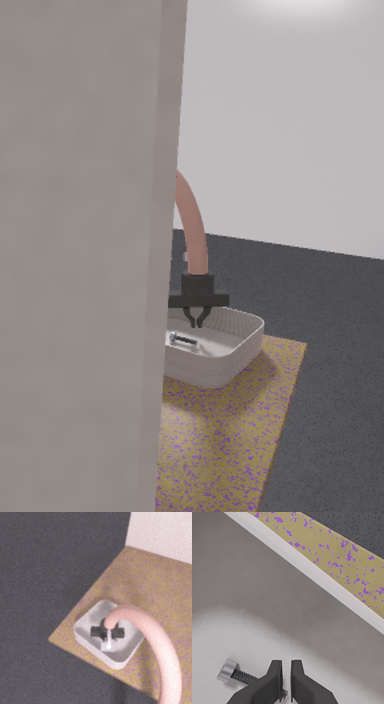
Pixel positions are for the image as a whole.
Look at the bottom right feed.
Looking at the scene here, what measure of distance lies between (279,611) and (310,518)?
0.243 feet

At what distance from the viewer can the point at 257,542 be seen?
0.463ft

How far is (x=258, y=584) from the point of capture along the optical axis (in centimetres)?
15.3

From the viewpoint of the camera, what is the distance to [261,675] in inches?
7.27

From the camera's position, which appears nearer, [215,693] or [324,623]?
[324,623]

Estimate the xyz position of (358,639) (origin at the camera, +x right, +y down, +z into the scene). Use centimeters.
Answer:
(6.3, 2.8, 17.0)

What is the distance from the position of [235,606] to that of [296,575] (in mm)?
56

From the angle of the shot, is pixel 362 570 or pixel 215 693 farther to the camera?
pixel 215 693

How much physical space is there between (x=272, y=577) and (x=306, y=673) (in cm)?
9.7

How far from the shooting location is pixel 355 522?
0.912 meters

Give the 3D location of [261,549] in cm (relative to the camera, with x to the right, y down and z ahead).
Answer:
(-2.0, -4.2, 14.3)

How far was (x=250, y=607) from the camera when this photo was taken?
0.160 meters

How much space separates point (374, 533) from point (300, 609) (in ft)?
3.110

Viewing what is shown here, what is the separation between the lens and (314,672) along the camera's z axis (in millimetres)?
183

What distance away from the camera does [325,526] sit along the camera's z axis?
140 mm

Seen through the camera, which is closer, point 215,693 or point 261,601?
point 261,601

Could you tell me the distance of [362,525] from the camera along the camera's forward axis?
3.007ft
